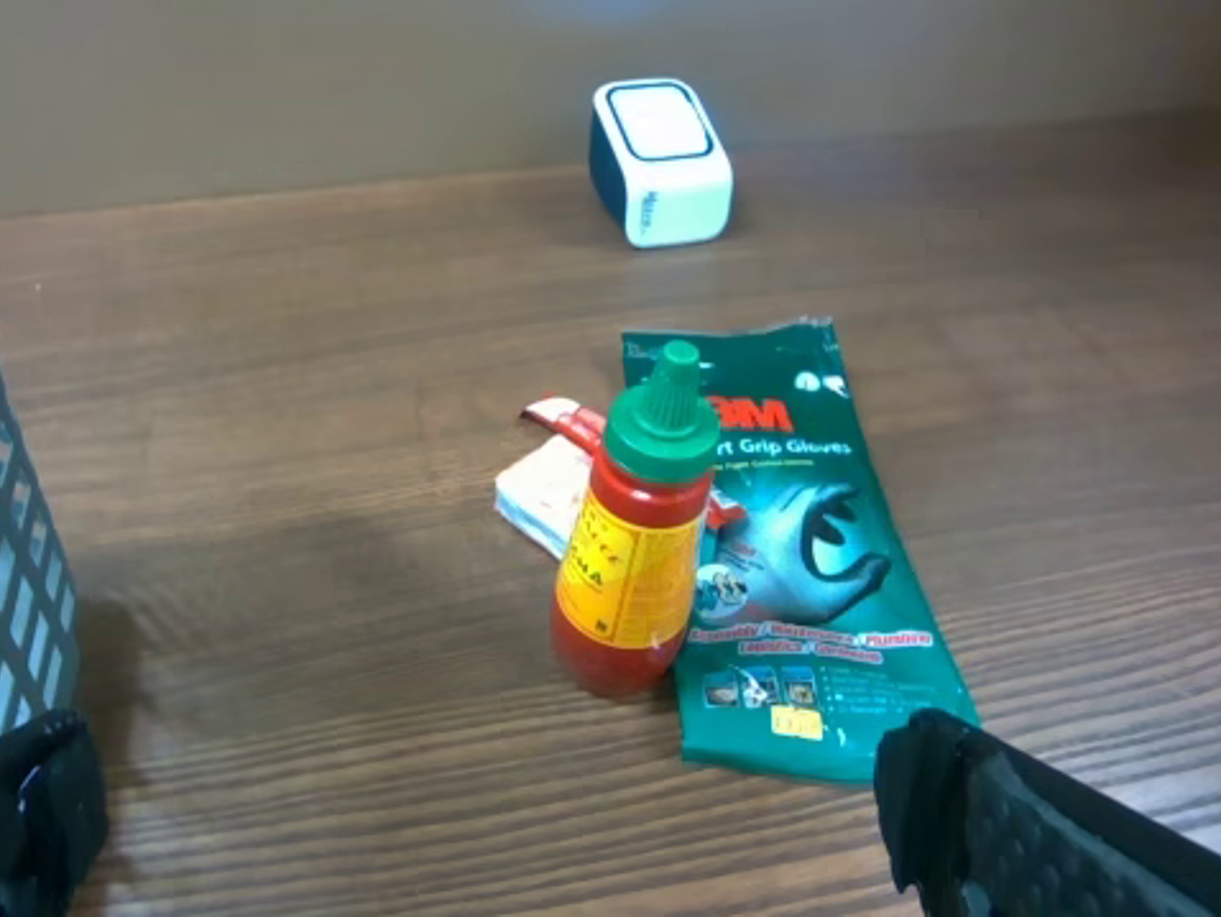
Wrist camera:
**Question:** If the packet located at (816, 657) rolls and bumps the sauce bottle located at (621, 598), does the sauce bottle located at (621, 598) get pushed left or right as the camera sees it?
**Answer:** left

**Question:** Which side of the packet located at (816, 657) do I nudge, left or right, so it ends up farther from the middle of the image?
**Answer:** left

**Question:** If pixels are streamed from the bottom row upward, does the green lid located at (662, 432) arrive before the packet located at (816, 657)?
**Answer:** no

